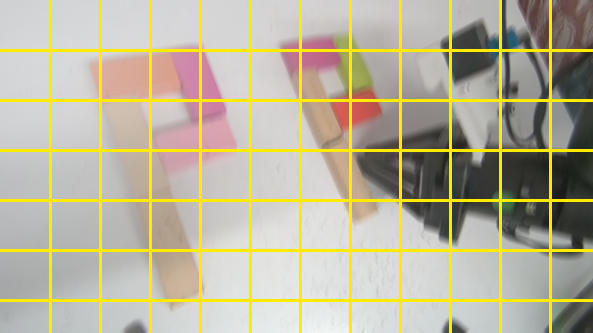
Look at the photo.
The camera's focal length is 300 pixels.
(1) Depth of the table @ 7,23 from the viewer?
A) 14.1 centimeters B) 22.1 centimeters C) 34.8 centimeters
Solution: B
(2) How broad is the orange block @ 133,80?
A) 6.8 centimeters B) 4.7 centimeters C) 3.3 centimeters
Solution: C
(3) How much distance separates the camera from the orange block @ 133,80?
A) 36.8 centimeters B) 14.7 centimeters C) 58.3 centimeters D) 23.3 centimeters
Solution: D
